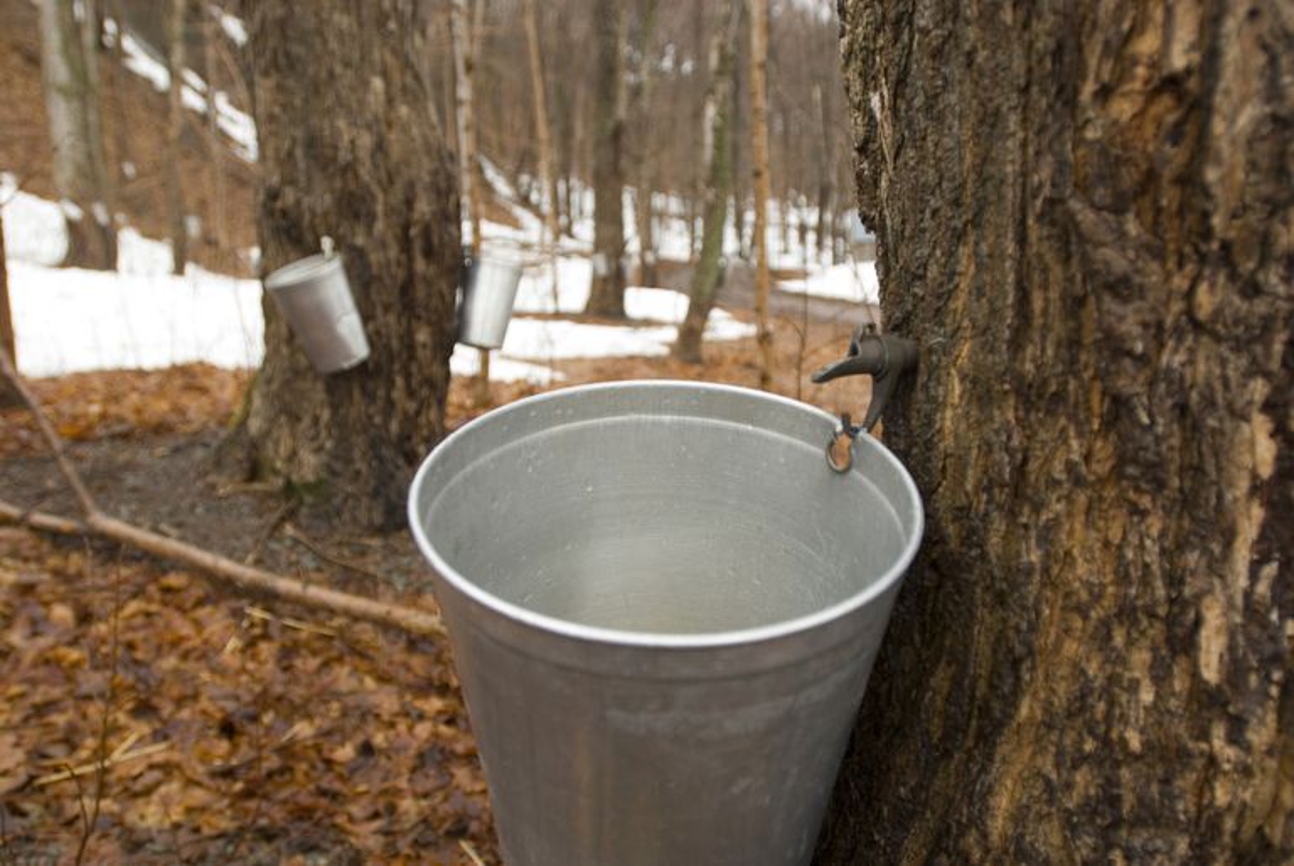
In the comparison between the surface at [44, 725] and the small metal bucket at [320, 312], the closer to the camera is the surface at [44, 725].
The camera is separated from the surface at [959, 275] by 1.1 m.
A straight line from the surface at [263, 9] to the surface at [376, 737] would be 1.8 m long.
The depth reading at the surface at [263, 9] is 2.6 m.
